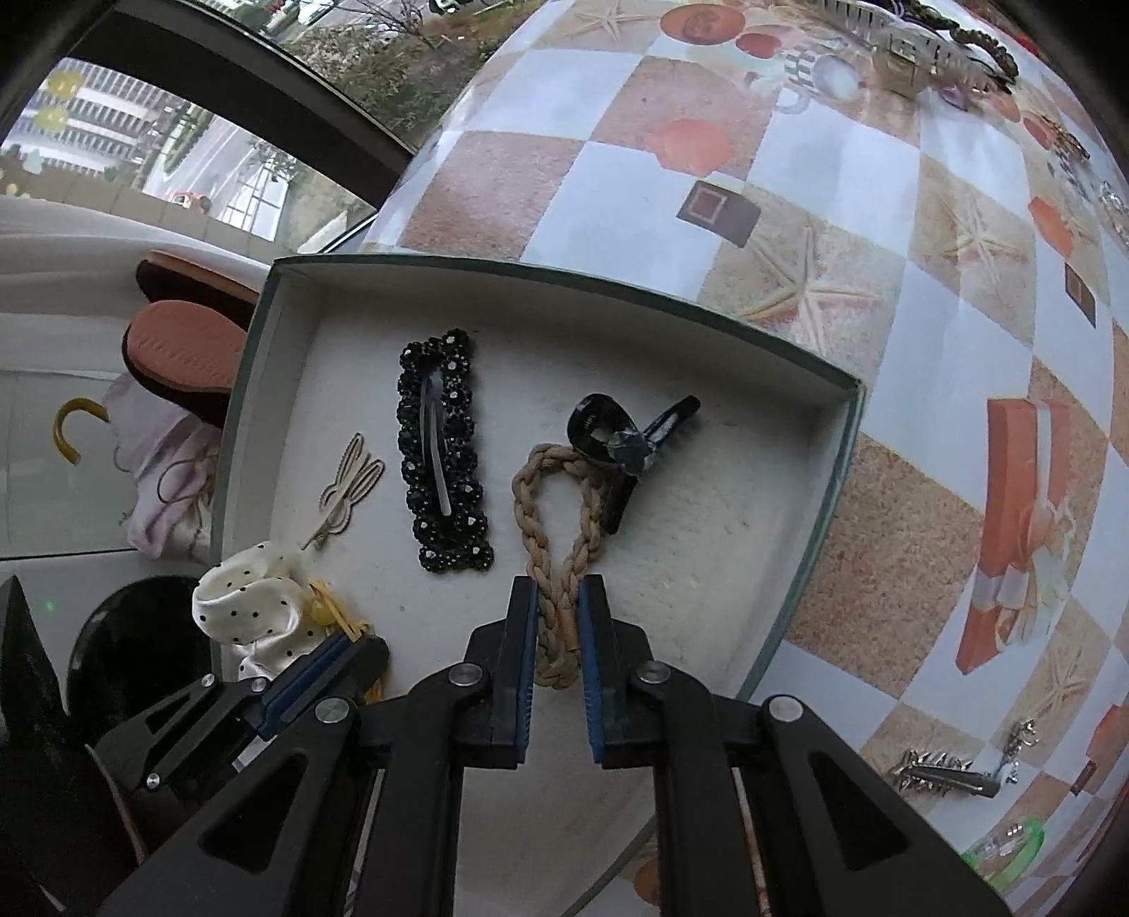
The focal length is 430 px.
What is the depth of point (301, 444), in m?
0.173
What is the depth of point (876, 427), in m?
0.102
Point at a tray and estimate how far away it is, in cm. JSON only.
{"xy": [711, 555], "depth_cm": 11.7}
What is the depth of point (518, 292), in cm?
11.4
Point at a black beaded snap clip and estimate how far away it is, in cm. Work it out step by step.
Pixel: (437, 424)
Edge pixels: (429, 337), (453, 569)
Size in the image = sqrt((453 - 429)**2 + (569 - 337)**2) = 233 px
True size ~ 8.0 cm
Depth = focal length * true size / size in the image = 430 * 8.0 / 233 = 14.8 cm
